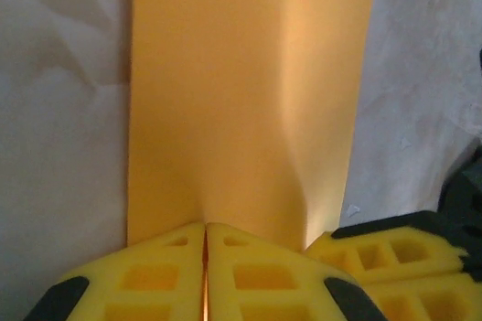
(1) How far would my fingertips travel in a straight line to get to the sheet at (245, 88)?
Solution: Close to 4.1 centimetres.
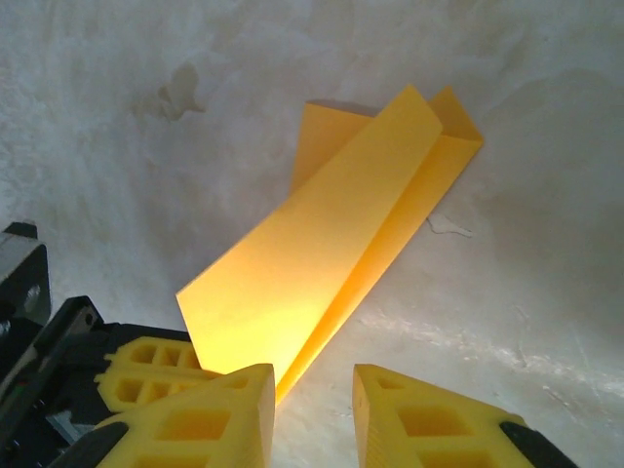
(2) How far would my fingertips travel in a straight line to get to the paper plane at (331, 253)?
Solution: Close to 4.5 centimetres.
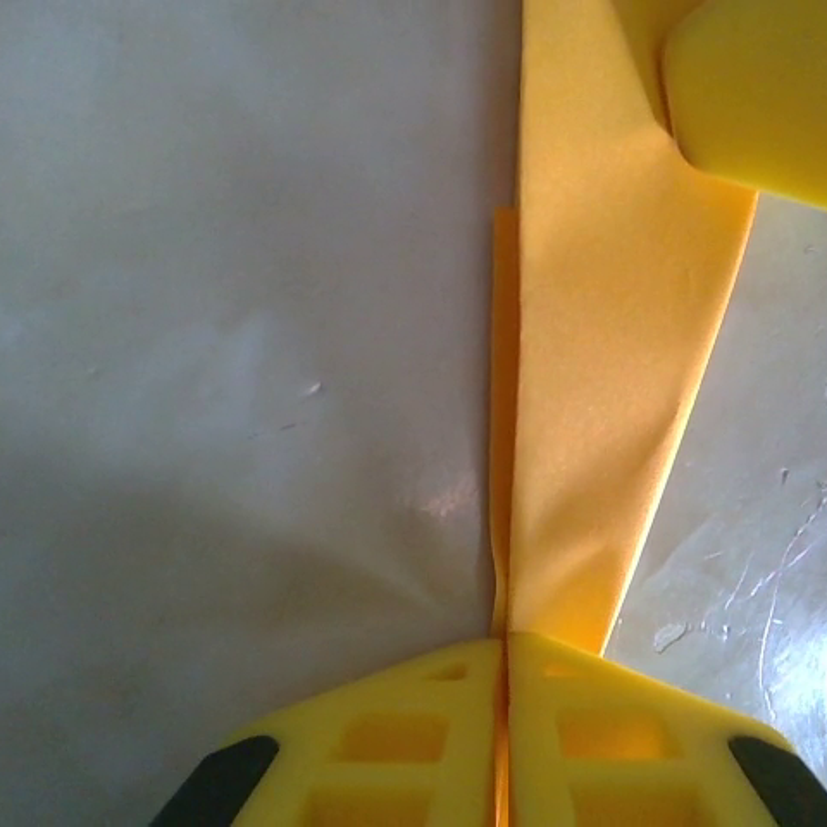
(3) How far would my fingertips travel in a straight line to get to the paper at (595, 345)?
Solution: Close to 4.6 centimetres.
